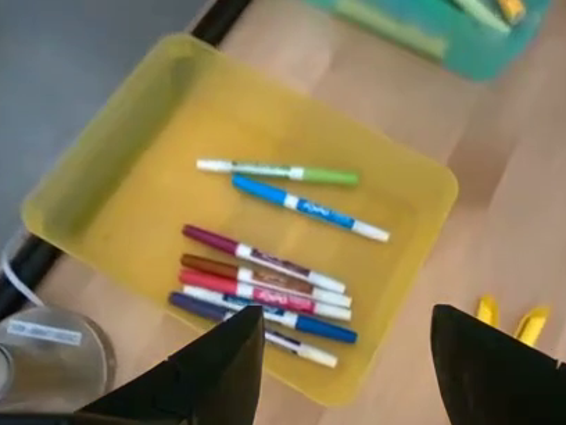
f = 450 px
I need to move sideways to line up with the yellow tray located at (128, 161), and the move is 16.4 centimeters to the left.
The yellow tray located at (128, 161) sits 37.6 centimeters from the camera.
